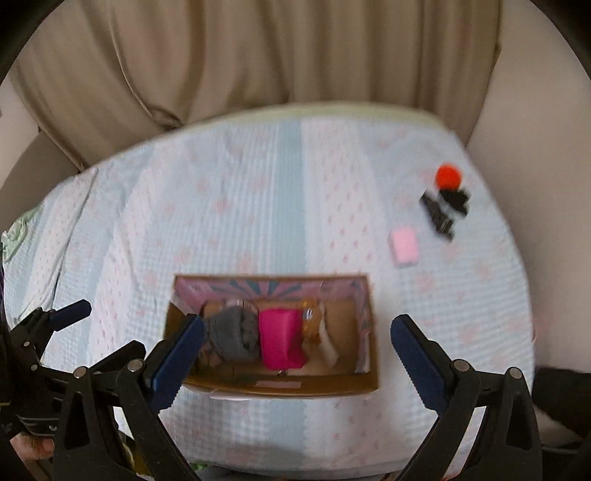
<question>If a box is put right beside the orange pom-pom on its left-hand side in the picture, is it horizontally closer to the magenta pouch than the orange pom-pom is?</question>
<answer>Yes</answer>
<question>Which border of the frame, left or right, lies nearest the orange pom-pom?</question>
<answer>Right</answer>
